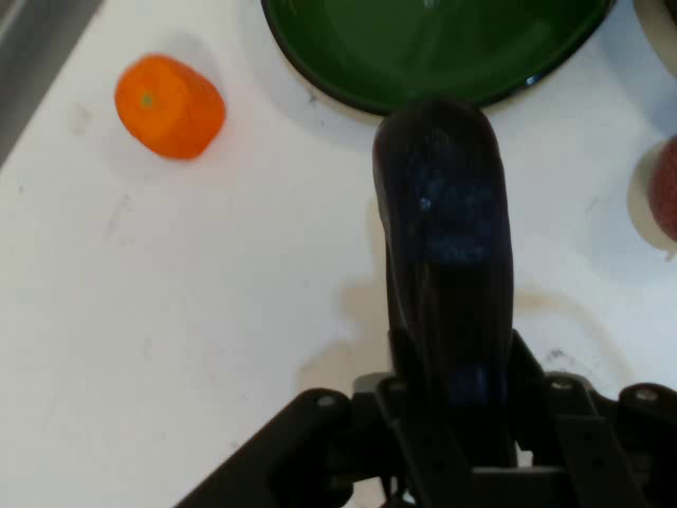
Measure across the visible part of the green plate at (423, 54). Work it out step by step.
Actual span ≈ 16.6 cm
Edge pixels: (286, 58), (569, 58)
Span in pixels = 569 - 286 = 283 px
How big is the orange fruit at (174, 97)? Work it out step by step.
Actual span ≈ 6.0 cm
Edge pixels: (139, 142), (196, 71)
Span in pixels = √((196 - 139)² + (142 - 71)²) = 91 px
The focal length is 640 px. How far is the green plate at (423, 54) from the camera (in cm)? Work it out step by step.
Distance from the camera = focal length · actual span / span in pixels = 640 · 16.6 / 283 = 37.5 cm
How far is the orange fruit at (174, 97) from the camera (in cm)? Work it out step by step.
Distance from the camera = focal length · actual span / span in pixels = 640 · 6.0 / 91 = 42.2 cm
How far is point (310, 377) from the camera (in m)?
0.405
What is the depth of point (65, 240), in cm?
46.9
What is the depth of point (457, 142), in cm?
16.3
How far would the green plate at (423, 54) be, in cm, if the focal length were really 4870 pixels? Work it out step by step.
Distance from the camera = focal length · actual span / span in pixels = 4870 · 16.6 / 283 = 285.7 cm
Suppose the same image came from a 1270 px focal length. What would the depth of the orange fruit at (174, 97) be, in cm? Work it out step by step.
Distance from the camera = focal length · actual span / span in pixels = 1270 · 6.0 / 91 = 83.7 cm
